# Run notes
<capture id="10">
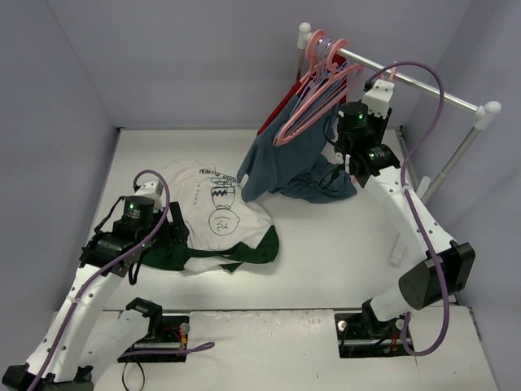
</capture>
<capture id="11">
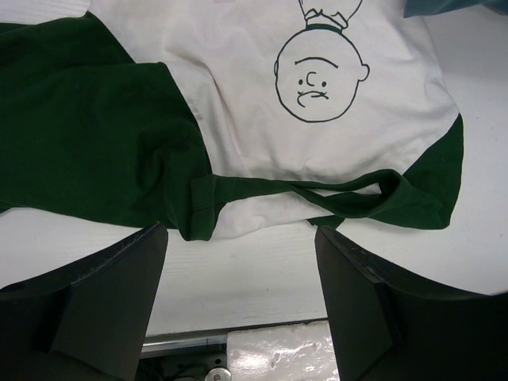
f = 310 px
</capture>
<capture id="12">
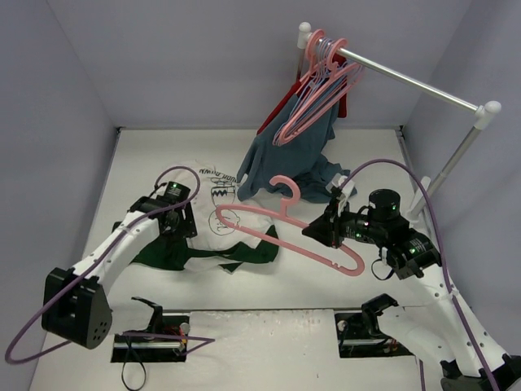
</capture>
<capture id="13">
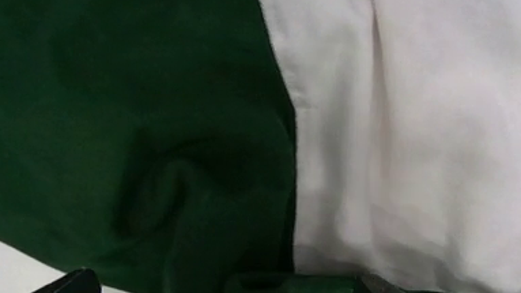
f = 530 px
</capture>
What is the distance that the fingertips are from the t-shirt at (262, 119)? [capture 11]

17.7 cm.

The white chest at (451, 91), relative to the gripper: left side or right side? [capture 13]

Right.

